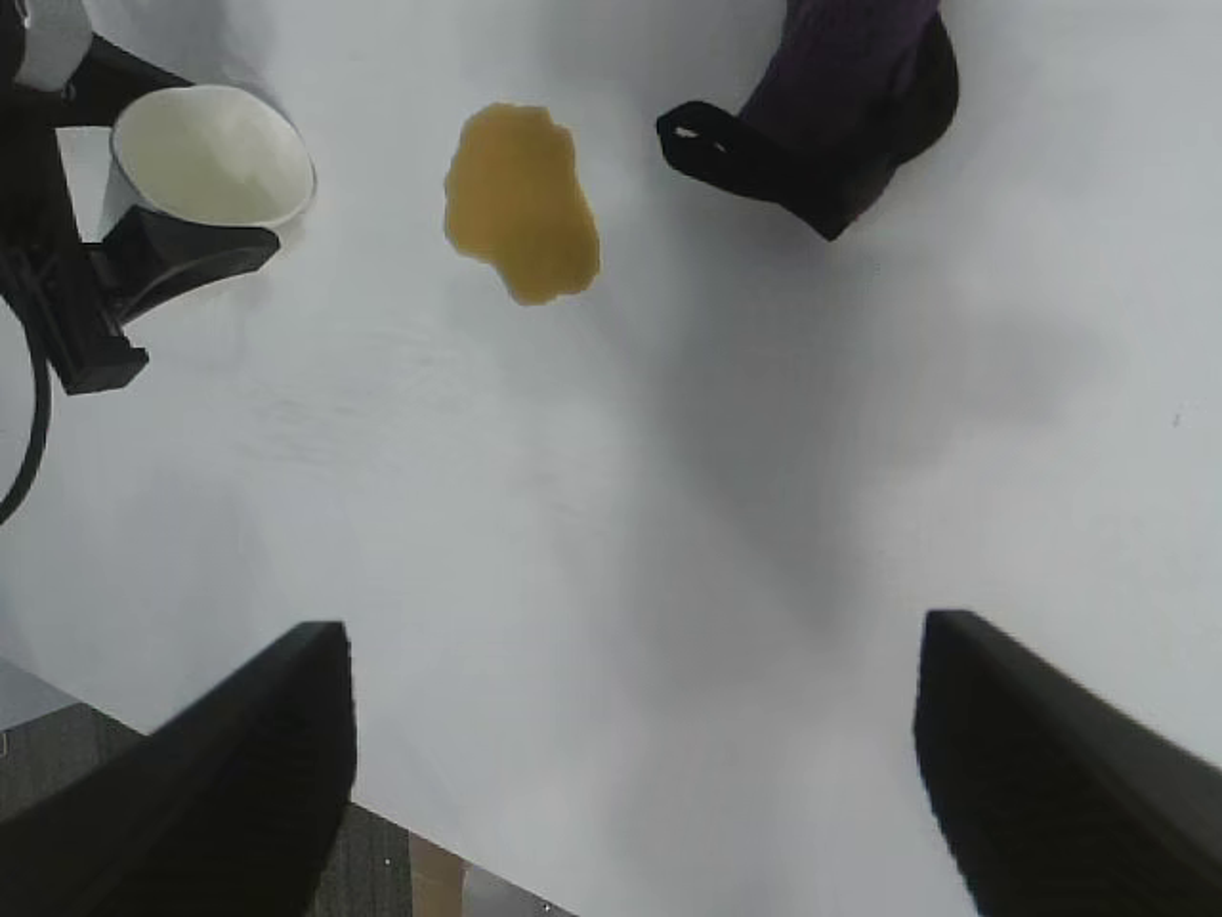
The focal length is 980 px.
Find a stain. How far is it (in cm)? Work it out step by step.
Position in the image: (520, 214)
Edge pixels: (488, 108), (540, 302)
Apparent size = √((540 − 488)² + (302 − 108)²) = 201 px
True size ≈ 6.9 cm
Distance = focal length × true size / apparent size = 980 × 6.9 / 201 = 33.6 cm
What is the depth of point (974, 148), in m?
0.27
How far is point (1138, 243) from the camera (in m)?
0.25
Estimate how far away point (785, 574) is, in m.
0.31
